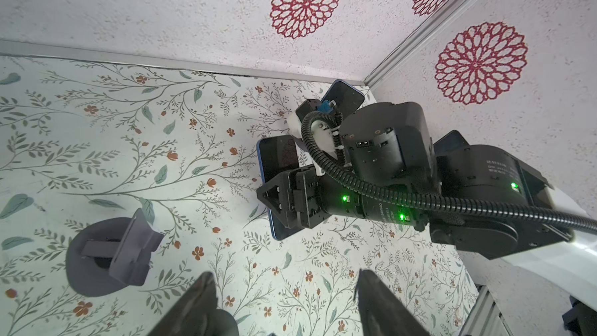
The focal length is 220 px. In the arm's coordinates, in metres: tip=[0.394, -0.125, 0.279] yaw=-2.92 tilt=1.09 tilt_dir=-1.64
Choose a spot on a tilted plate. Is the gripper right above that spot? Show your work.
Tilted plate: pixel (117, 255)
Where the gripper would land: (188, 297)
Error right in the image ≈ -0.082 m
Error up in the image ≈ 0.029 m
Image right, in the arm's axes = (cos(yaw), sin(yaw)) = (cos(-2.92), sin(-2.92)) = (-0.976, -0.220)
Image up, in the arm's axes = (-sin(yaw), cos(yaw)) = (0.220, -0.976)
Move = error right × image right + error up × image up = -0.082 × (-0.976, -0.220) + 0.029 × (0.220, -0.976) = (0.086, -0.010) m
Goal = tip + move = (0.394, -0.125) + (0.086, -0.010) = (0.480, -0.135) m
Length of the move = √(0.086² + (-0.010)²) = 0.087 m
Lined up (within 0.02 m)? 0.087 ≥ 0.02, so no
